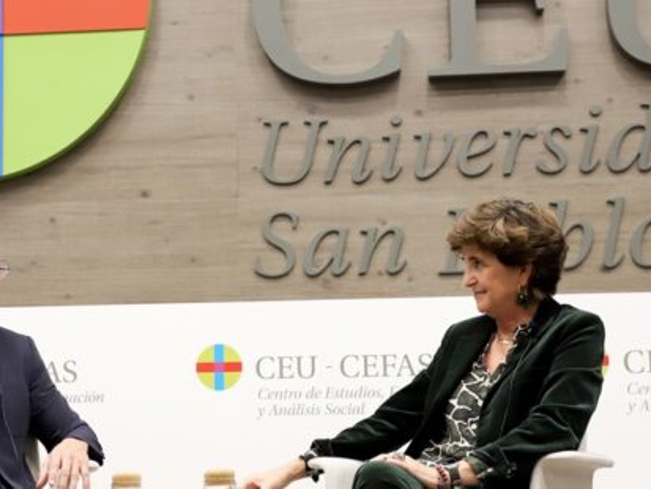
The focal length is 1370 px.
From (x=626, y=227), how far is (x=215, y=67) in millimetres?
1456

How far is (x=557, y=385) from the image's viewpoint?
105 inches

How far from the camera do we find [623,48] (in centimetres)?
457

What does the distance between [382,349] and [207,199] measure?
0.78 m

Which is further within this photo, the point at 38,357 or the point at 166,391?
the point at 166,391

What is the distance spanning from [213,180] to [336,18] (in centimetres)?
69

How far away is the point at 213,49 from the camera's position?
464cm

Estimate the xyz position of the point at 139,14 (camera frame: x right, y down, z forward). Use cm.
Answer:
(-63, -78, 460)

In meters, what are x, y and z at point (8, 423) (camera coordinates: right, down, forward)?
(-0.72, 0.41, 3.06)

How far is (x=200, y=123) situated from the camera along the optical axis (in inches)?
181

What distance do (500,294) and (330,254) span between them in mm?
1725

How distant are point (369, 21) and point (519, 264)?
2014mm

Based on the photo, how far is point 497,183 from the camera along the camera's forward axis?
4556 millimetres

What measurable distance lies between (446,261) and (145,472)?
119cm

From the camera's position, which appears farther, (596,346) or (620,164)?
(620,164)

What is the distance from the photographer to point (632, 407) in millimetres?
4308

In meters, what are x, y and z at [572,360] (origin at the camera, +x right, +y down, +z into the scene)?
(0.47, 0.22, 2.68)

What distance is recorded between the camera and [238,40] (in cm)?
465

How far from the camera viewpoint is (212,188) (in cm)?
458

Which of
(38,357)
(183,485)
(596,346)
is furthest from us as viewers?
(183,485)

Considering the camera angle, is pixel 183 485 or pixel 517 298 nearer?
pixel 517 298

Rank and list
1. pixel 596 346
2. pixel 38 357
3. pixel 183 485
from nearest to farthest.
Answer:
pixel 596 346 → pixel 38 357 → pixel 183 485

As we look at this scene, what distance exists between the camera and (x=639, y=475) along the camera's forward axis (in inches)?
168
